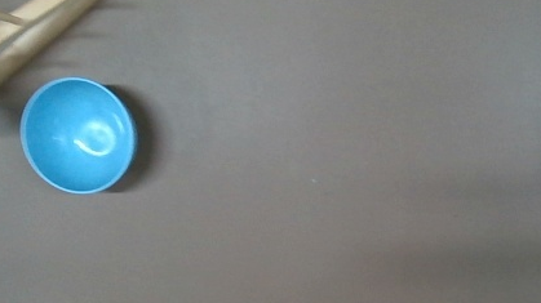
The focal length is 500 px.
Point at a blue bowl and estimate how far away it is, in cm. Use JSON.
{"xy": [78, 136], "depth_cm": 62.3}
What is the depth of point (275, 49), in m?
0.611
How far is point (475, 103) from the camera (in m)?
0.610
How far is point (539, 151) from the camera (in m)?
0.616
